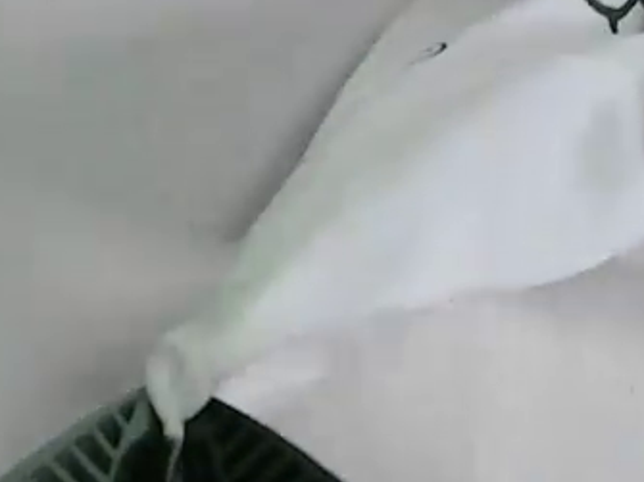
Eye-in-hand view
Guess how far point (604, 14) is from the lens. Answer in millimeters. 217
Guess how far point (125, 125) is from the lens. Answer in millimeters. 279
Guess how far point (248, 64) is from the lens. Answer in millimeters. 271
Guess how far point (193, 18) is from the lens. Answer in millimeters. 273
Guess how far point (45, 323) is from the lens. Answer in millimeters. 288
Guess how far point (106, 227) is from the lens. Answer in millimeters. 282
